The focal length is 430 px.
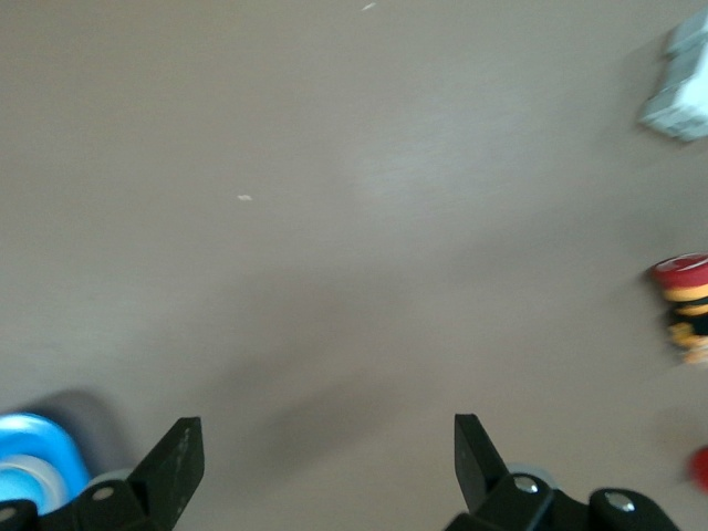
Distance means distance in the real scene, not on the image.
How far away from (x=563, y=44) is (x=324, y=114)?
0.18m

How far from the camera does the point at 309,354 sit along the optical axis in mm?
329

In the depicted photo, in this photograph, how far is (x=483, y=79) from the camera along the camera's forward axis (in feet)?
1.03

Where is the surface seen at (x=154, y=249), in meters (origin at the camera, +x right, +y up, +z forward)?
(-0.153, 0.013, 0.322)

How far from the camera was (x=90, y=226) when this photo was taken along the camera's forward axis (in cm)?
32.0

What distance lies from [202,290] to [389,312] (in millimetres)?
143

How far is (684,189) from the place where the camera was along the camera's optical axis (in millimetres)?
323

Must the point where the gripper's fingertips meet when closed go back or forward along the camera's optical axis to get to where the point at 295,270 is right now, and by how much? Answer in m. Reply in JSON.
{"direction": "forward", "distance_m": 0.161}

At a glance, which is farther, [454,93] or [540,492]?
[454,93]

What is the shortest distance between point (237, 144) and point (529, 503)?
29.3 centimetres

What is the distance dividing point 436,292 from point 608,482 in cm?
20.9

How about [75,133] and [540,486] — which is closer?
[540,486]

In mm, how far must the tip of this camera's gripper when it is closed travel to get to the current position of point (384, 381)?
173

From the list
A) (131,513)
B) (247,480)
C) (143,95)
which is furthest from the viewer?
(247,480)

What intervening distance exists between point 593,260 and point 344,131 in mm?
213

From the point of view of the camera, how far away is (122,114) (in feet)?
1.03

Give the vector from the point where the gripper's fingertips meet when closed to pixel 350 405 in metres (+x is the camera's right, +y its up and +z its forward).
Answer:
(0.006, -0.048, 0.168)

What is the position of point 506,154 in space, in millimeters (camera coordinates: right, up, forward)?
(112, 85, 320)

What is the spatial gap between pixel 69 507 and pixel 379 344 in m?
0.24

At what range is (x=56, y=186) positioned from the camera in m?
0.32

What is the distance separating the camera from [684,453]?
33.7 centimetres

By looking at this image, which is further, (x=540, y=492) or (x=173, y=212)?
(x=173, y=212)

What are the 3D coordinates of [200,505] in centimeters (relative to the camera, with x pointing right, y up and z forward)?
(-12.4, -18.9, 33.7)

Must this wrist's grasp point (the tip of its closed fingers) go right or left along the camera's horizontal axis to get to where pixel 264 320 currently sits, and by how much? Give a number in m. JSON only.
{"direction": "left", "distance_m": 0.059}

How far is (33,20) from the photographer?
30.9 cm

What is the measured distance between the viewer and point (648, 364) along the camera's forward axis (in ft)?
1.09

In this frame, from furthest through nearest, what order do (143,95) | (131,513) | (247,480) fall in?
(247,480), (143,95), (131,513)
